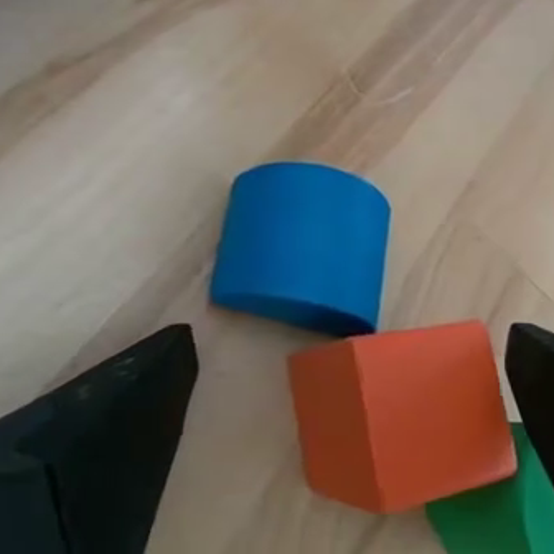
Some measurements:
- finger alignment to the blue cylinder @ (297, 276): left 0.9 cm, up 2.0 cm
- Own-frame vertical fingertip shift toward the green block @ (507, 518): down
- the green block @ (507, 518) offset left or right of the gripper: right 3.0 cm
- the red-orange block @ (396, 389) fingertip range: 2.1 cm
